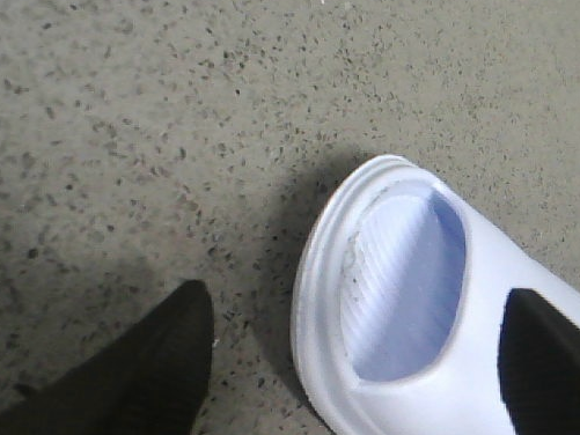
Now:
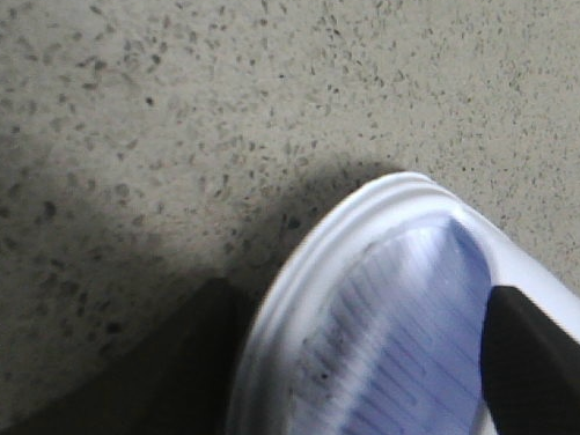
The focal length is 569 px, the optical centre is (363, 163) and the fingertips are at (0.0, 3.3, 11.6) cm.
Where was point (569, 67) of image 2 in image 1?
[512, 106]
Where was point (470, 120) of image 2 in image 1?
[441, 135]
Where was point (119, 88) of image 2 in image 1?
[221, 81]
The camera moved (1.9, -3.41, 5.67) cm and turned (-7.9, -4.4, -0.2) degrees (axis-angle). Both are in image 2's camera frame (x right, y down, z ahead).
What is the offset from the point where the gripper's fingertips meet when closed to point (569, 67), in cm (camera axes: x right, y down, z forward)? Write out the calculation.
Same point in image 1: (512, 106)
Lens distortion: small
Without the rotation = (512, 106) rotated by (7.9, 4.4, 0.2) degrees = (564, 23)
Shift in y = 23 - 67 = -44 px
Pixels from centre = 23 - 163 = -140 px
Depth = (focal length · move down - pixels from centre · move ahead) / shift = (569 · (-3.41) - (-140) · 5.67) / (-44) = (-1940.29 - (-793.8)) / (-44) = -1146.49 / (-44) = 26.1 cm
Right of the camera = (x - centre x) · depth / focal length = (569 - 363) · 26.1 / 569 = 9.4 cm
Down from the camera = (y - centre y) · depth / focal length = (67 - 163) · 26.1 / 569 = -4.4 cm
Offset = (right, down, depth) - fingertips = (9.4, -4.4, 26.1) - (0.0, 3.3, 11.6) = (9.4, -7.7, 14.5) cm
Between the fingers? no
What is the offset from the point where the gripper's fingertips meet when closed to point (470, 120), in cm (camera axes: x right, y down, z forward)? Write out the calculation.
Same point in image 1: (441, 135)
Lens distortion: small
Without the rotation = (441, 135) rotated by (7.9, 4.4, 0.2) degrees = (488, 55)
Shift in y = 55 - 120 = -65 px
Pixels from centre = 55 - 163 = -108 px
Depth = (focal length · move down - pixels from centre · move ahead) / shift = (569 · (-3.41) - (-108) · 5.67) / (-65) = (-1940.29 - (-612.36)) / (-65) = -1327.93 / (-65) = 20.4 cm
Right of the camera = (x - centre x) · depth / focal length = (470 - 363) · 20.4 / 569 = 3.8 cm
Down from the camera = (y - centre y) · depth / focal length = (120 - 163) · 20.4 / 569 = -1.5 cm
Offset = (right, down, depth) - fingertips = (3.8, -1.5, 20.4) - (0.0, 3.3, 11.6) = (3.8, -4.8, 8.8) cm
Between the fingers? no
